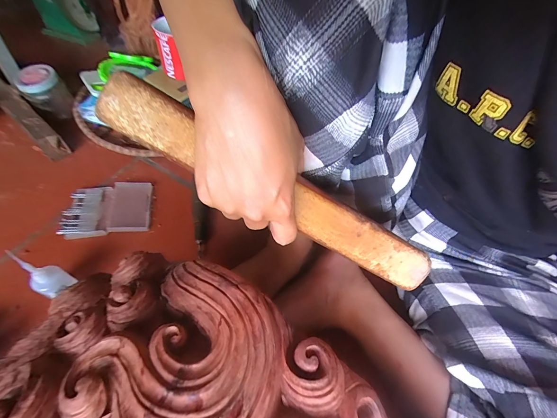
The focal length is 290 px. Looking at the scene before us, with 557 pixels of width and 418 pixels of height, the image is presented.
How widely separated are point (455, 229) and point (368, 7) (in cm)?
27.4

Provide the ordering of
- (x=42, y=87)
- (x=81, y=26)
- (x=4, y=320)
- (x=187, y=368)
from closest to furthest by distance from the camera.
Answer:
(x=187, y=368) → (x=4, y=320) → (x=42, y=87) → (x=81, y=26)

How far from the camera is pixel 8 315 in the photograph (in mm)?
390

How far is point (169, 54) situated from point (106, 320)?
50.9 centimetres

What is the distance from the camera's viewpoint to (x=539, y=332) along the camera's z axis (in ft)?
0.99

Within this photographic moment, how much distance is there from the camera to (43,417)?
170mm

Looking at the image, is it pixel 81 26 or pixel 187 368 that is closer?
pixel 187 368

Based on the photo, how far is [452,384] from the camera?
1.046ft

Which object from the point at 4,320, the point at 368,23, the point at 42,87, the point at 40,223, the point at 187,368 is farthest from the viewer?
the point at 42,87

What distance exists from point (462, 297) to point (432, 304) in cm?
3.5

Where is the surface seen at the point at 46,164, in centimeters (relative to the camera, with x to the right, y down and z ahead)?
(-42.7, -8.2, 53.3)

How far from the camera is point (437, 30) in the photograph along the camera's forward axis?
17.1cm

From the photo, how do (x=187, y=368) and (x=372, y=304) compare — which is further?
(x=372, y=304)

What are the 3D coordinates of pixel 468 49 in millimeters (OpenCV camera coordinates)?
(116, -97, 177)

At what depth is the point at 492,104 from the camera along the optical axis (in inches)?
7.21

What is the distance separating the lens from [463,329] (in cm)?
33.2

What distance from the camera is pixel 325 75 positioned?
179mm

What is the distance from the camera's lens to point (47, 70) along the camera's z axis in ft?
1.77

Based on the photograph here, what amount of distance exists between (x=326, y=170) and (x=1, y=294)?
1.589ft

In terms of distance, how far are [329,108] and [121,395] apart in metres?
0.22

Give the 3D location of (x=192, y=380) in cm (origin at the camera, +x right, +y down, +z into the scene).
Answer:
(-5.3, 10.6, 17.9)

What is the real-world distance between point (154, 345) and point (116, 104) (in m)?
0.16

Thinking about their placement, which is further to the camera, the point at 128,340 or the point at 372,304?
the point at 372,304
